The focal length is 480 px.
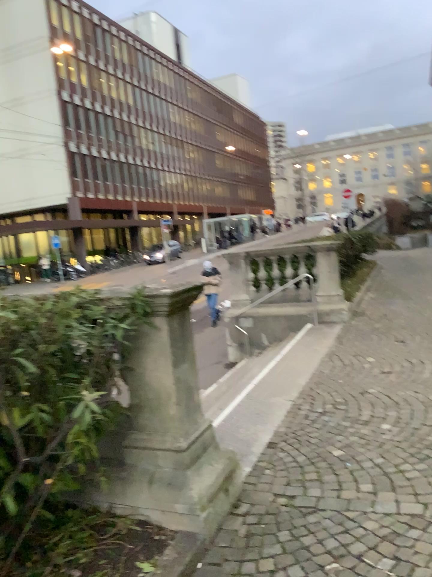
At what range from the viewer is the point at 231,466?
3.23 m

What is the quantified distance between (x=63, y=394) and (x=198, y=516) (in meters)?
1.16

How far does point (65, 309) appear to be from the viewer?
8.55 ft

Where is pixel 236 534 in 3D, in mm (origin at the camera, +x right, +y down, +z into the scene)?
(121, 1437, 2721)

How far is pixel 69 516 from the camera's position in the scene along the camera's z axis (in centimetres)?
277

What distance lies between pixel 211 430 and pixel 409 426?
5.71ft

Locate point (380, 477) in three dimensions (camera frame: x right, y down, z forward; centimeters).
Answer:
(110, 130, 317)

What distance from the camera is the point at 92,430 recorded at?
2619 mm

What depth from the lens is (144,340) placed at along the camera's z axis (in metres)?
2.86

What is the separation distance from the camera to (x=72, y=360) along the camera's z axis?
8.71 feet

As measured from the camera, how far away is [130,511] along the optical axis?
2.79 meters

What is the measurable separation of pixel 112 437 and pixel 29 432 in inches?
19.3

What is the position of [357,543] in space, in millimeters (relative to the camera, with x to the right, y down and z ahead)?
(745, 1360, 2486)

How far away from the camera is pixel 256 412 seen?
448 cm

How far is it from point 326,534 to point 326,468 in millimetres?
771

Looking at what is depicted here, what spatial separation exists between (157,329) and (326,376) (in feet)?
8.83

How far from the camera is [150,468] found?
282cm
